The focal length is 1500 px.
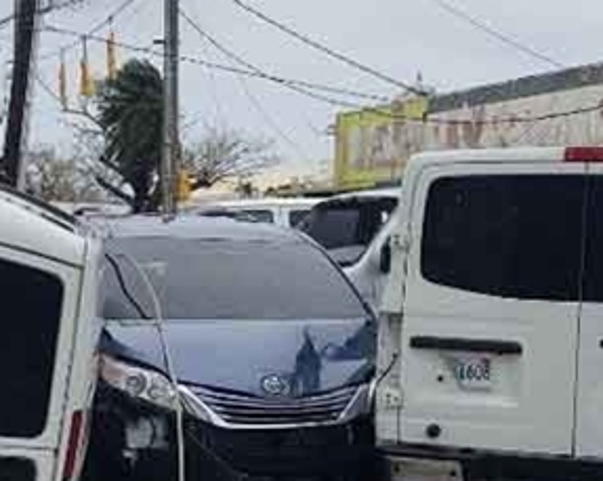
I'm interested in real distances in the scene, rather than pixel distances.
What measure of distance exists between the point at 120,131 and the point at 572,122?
23.9 metres

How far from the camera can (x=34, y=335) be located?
4897mm

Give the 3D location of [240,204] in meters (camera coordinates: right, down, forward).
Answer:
(-0.81, -0.47, 19.73)

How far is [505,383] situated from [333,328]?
138 centimetres

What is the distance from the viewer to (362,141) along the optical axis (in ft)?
114

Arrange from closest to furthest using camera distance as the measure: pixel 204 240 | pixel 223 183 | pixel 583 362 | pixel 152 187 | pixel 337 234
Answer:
pixel 583 362 → pixel 204 240 → pixel 337 234 → pixel 152 187 → pixel 223 183

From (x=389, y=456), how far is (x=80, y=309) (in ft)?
8.06

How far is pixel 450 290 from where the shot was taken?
699cm

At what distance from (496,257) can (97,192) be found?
5497 cm

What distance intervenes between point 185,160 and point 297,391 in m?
51.9

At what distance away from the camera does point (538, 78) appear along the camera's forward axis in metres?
27.5

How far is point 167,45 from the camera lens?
85.7 feet

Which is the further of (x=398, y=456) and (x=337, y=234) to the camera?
(x=337, y=234)

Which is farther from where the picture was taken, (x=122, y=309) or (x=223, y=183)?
(x=223, y=183)

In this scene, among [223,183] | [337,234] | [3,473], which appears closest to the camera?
[3,473]

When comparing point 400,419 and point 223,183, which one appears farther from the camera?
point 223,183

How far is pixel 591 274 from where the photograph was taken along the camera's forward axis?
22.6 feet

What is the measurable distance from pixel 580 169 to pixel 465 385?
112cm

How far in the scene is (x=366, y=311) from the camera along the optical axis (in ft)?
27.6

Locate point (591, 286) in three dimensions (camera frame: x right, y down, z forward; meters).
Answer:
(1.31, 0.21, 6.87)

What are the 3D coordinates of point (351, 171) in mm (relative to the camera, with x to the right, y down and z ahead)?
(1189, -1646, 35672)

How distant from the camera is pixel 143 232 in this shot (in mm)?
8782

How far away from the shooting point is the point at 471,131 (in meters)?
29.5
